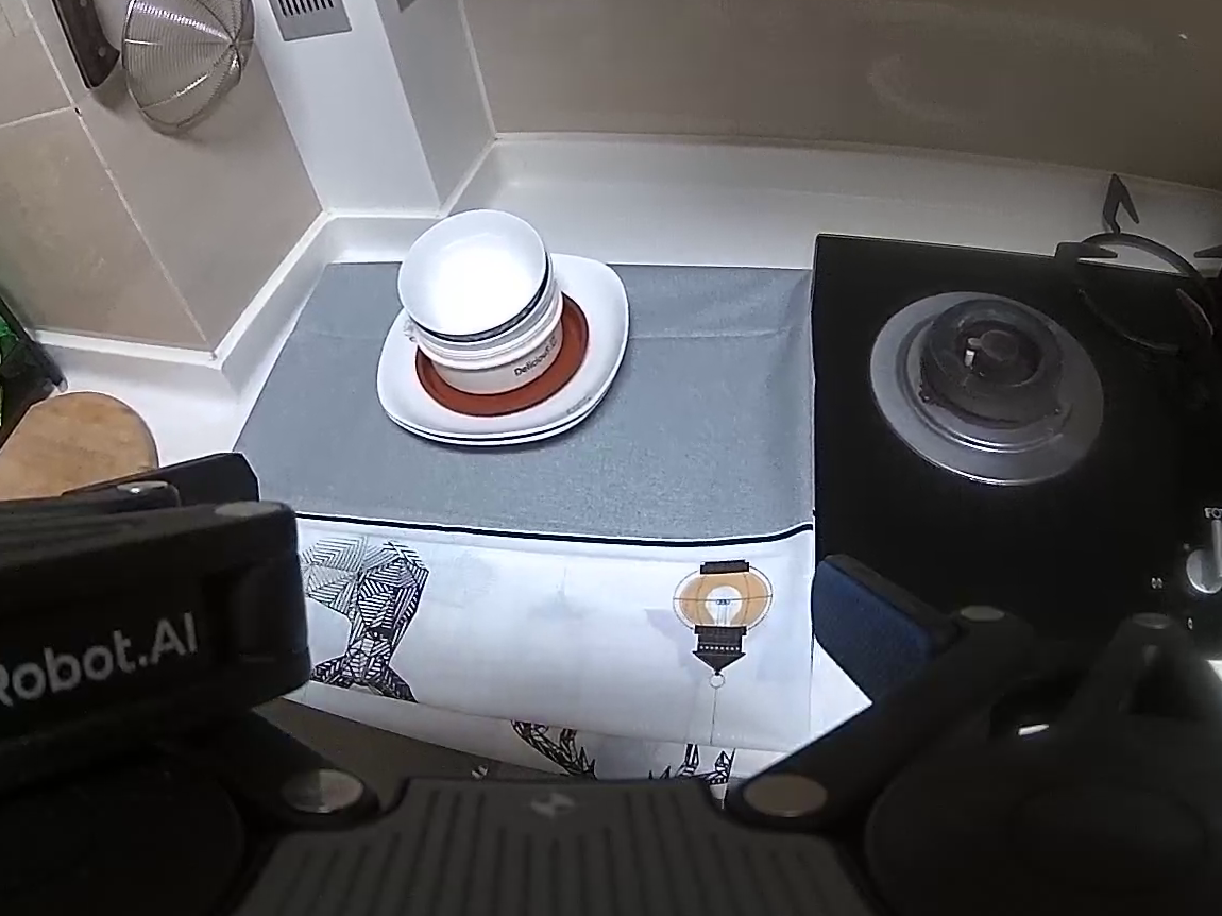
Q1. open gripper how much for the white bowl at (472,282)? (Unit: centimeters)
A1. 12

Q2. Kindly provide the distance between the white bowl at (472,282) and the brown round plate at (484,406). (Unit: centimeters)
A2. 10

Q3. How much distance separates the camera from the white bowl at (472,282)? (Unit: centimeters)
A3. 63

